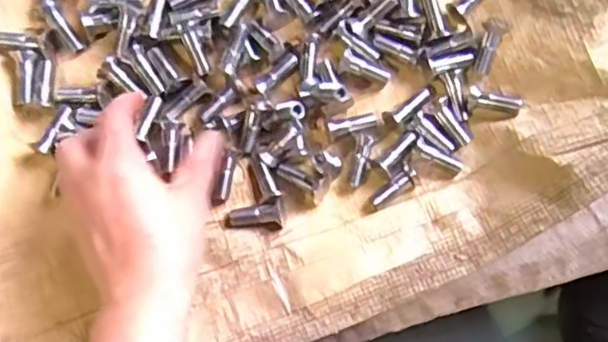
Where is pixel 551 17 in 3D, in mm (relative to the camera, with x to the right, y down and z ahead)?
(169, -104, 398)

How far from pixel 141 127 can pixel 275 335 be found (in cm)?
16.2

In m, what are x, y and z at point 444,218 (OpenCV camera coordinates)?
(0.094, 0.032, 0.391)

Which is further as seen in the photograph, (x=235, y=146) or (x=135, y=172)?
(x=235, y=146)

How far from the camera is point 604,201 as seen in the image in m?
0.400

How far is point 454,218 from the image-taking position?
38.9cm

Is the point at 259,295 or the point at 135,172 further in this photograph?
the point at 259,295

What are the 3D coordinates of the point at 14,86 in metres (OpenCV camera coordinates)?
(-0.193, -0.056, 0.433)

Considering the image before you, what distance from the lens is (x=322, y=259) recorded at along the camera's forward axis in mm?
385

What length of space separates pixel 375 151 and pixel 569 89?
0.135 m

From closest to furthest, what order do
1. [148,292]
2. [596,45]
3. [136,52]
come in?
1. [148,292]
2. [596,45]
3. [136,52]

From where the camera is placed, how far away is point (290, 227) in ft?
1.301

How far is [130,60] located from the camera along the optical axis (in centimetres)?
42.7

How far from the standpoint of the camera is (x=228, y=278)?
0.386 meters

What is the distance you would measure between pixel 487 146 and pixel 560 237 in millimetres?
82

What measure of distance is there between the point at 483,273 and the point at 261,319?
154 mm

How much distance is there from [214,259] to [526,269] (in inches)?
8.37

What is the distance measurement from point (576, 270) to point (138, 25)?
0.354m

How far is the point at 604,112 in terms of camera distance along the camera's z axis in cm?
36.5

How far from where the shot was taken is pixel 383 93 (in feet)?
1.392

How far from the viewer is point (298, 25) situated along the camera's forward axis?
425mm

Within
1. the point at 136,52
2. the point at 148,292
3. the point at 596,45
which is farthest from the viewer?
the point at 136,52
